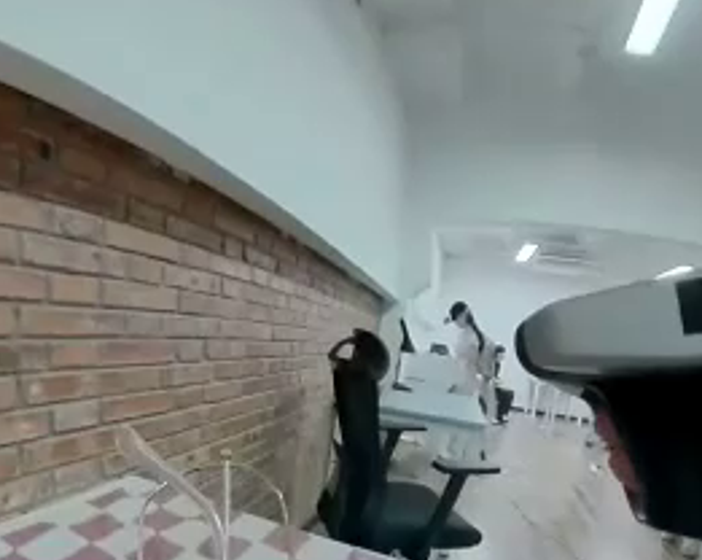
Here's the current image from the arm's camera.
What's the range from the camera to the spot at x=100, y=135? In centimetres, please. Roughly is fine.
About 67 cm
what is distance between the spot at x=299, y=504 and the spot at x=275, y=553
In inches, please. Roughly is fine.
About 56 in
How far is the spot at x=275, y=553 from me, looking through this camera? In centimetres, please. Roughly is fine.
About 50 cm
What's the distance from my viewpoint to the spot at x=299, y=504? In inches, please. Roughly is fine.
About 69 in
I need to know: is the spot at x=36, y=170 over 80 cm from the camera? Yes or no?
No
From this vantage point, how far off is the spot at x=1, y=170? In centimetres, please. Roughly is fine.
About 47 cm
